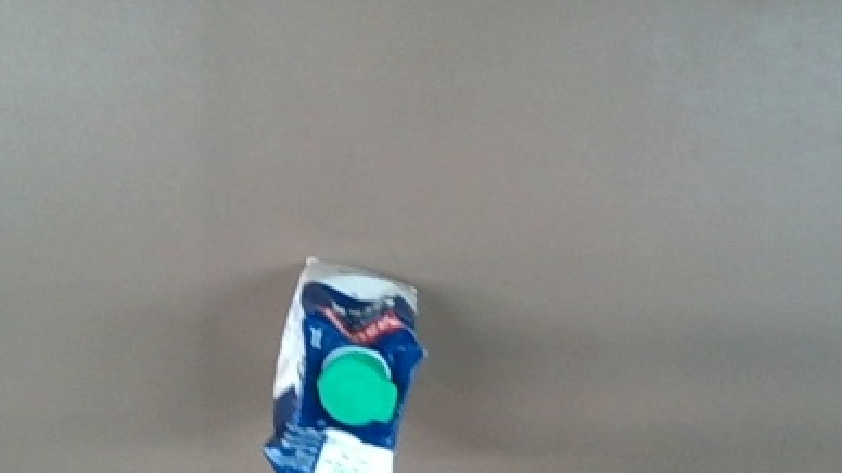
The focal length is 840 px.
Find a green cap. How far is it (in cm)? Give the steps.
Position in the image: (356, 387)
Edges: (349, 347), (363, 424)
Apparent size = √((363 - 349)² + (424 - 347)²) = 78 px
Physical size ≈ 3.5 cm
Depth = focal length · physical size / apparent size = 840 · 3.5 / 78 = 37.7 cm
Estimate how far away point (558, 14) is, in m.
0.530
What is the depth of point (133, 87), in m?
0.532
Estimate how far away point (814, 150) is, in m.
0.549
